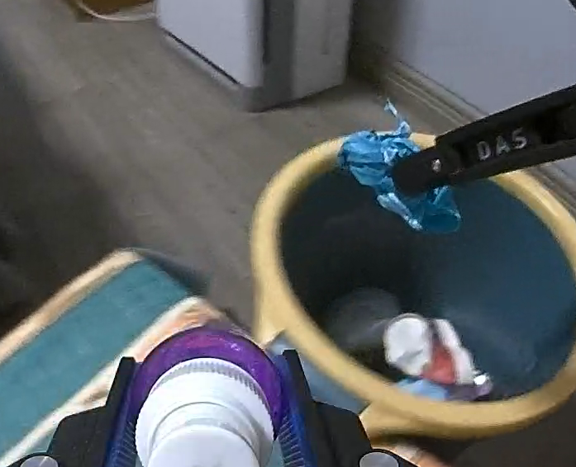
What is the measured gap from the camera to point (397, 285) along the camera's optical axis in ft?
1.710

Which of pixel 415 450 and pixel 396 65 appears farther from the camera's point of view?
pixel 396 65

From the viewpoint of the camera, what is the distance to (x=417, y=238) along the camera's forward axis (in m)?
0.481

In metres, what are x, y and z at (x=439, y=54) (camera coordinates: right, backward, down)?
(0.278, -0.848, -0.317)

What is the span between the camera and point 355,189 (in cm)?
42.6

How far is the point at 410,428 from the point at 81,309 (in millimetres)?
216

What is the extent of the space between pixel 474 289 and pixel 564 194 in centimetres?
39.0

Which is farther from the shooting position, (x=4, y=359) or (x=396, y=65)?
(x=396, y=65)

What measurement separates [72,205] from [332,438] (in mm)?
708

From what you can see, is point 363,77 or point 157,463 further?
point 363,77

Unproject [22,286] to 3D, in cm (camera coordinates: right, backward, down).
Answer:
(-31.0, -53.9, 6.3)

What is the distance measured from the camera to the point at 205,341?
10.8 centimetres

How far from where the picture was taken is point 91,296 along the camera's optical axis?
0.318 m

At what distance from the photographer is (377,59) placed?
0.959 metres

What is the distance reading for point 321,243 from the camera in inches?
17.20

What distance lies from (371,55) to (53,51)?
74.0 centimetres

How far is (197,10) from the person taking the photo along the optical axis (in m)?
0.893

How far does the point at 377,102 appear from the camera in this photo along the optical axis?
3.163 ft

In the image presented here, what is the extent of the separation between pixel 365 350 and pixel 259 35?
563 millimetres

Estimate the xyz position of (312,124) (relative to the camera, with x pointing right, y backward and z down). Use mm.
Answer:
(47, -893, -194)

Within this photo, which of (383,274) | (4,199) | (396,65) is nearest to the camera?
(383,274)

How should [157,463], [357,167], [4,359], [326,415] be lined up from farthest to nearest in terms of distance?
[4,359], [357,167], [326,415], [157,463]

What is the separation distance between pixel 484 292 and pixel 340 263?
146 millimetres
